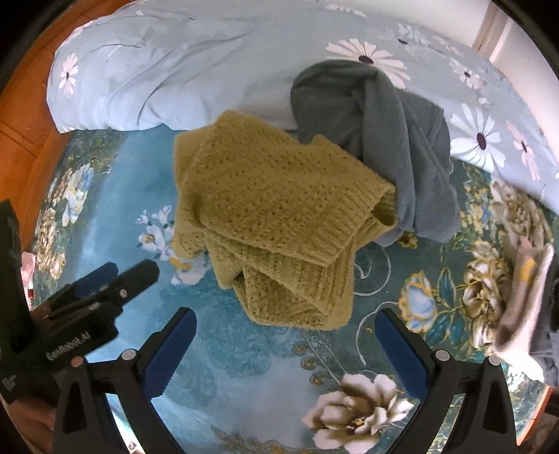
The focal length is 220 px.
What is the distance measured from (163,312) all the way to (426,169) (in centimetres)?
46.4

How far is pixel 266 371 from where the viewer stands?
0.875ft

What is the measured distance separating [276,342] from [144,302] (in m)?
0.249

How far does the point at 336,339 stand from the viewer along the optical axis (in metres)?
0.264

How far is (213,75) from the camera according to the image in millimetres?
359

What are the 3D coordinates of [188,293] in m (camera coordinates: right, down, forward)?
(-0.152, 0.088, 0.316)

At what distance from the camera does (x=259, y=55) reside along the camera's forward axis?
1.147 ft

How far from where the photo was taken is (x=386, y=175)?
9.70 inches

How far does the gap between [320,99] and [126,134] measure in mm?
514

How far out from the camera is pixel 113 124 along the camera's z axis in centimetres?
43.2

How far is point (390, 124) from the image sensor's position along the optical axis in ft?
0.780

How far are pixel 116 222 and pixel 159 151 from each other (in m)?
0.187

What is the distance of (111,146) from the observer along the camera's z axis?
42.8 cm

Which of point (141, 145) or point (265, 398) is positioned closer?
point (265, 398)

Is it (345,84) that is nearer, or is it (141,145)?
(345,84)

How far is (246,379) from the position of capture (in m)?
0.266

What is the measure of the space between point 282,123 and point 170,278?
339mm

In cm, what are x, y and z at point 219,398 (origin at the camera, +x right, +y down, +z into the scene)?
(-9.8, 25.0, 25.9)

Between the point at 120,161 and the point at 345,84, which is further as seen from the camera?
the point at 120,161

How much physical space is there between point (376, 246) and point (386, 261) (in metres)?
0.026

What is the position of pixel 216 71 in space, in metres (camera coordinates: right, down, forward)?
(-0.149, -0.375, 0.356)
